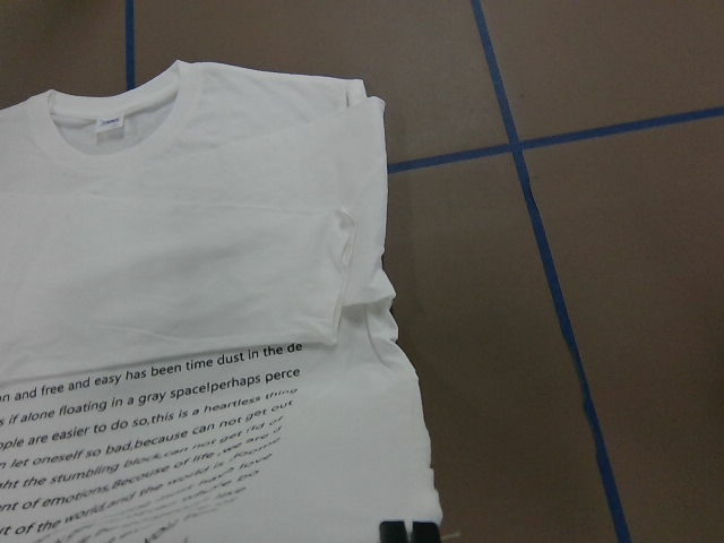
### Taking depth into account, what's the distance between the surface at 6,398 and the surface at 589,363? (Unit: centimeters)
51.4 centimeters

### Taking depth into account, what's the distance between the surface at 668,456 and the surface at 430,17? (Unit: centimeters)
49.6 centimeters

### Taking depth into account, what's the distance between the surface at 424,525 and the surface at 442,244? (Unit: centimeters)
32.6 centimeters

### How far into the scene is the surface at 501,308, counting from the camera? (Unit: centimeters)
47.4 centimeters

### Depth of the surface at 442,244 from the viewer? (Unit: centimeters)
49.7 centimeters

### Which sits closer to the camera, the surface at 430,17 or the surface at 6,398, in this frame?
the surface at 6,398

